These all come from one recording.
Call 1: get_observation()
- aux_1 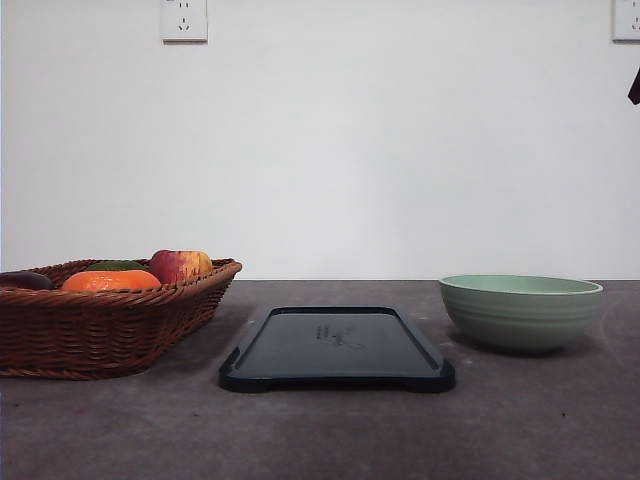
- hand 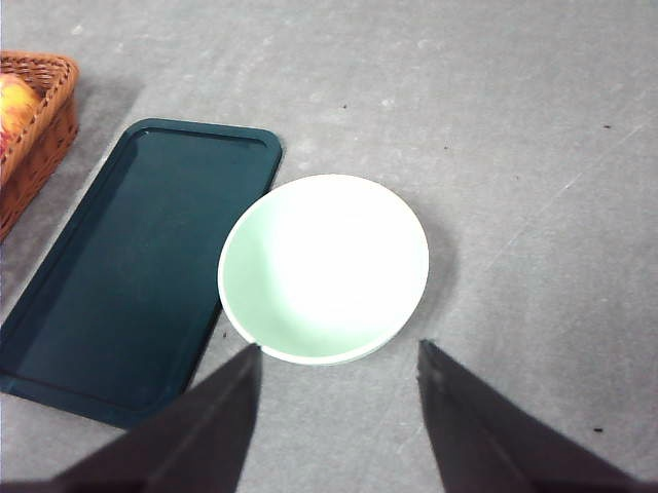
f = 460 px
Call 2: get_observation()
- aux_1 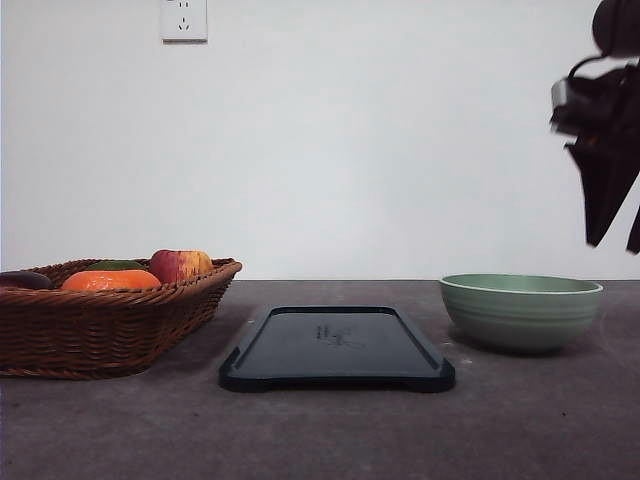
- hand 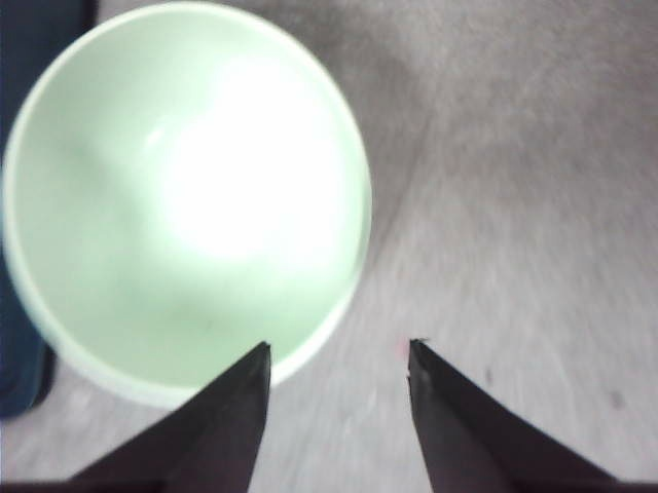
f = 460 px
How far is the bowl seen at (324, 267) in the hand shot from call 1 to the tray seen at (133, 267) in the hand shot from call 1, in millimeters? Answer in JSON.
{"value_mm": 154}

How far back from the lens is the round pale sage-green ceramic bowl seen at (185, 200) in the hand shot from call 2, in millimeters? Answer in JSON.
{"value_mm": 220}

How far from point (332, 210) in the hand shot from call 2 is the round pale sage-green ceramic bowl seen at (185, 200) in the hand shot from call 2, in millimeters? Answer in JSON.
{"value_mm": 73}

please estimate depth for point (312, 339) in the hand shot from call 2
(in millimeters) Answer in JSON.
{"value_mm": 170}

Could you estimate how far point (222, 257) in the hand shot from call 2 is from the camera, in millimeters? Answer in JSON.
{"value_mm": 219}

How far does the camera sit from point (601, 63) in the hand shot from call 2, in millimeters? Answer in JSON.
{"value_mm": 190}

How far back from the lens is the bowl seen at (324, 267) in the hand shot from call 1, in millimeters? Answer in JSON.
{"value_mm": 358}

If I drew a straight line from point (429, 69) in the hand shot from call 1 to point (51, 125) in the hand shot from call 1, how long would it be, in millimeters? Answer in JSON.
{"value_mm": 350}

